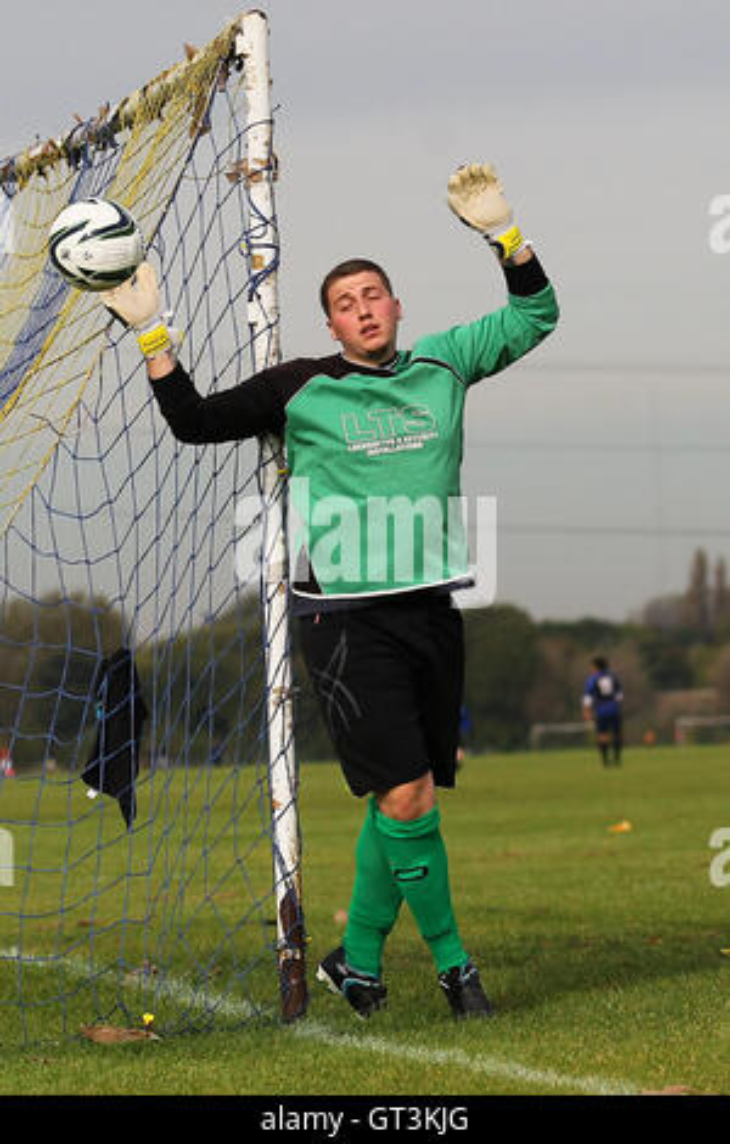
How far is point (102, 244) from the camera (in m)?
11.195
